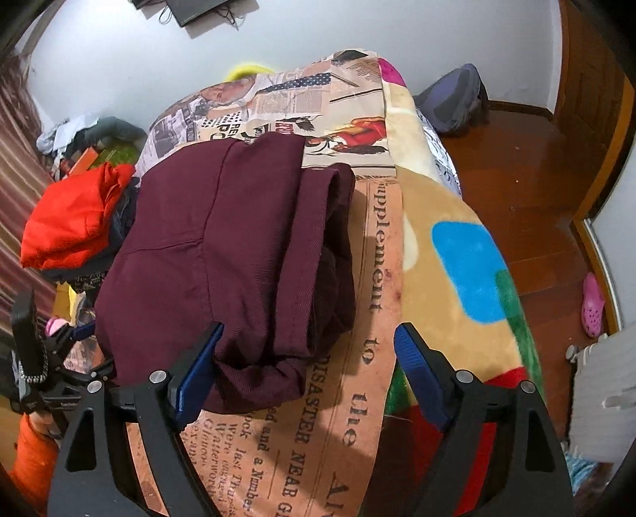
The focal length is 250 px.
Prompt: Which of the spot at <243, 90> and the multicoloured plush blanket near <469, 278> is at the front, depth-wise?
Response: The multicoloured plush blanket near <469, 278>

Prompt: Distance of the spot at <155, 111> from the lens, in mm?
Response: 1151 mm

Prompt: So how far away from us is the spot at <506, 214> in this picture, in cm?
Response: 71.3 cm

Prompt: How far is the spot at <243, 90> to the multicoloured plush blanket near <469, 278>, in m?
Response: 0.742 m

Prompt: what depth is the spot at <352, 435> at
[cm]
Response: 12.0 cm

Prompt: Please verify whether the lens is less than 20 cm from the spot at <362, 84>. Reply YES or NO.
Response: NO

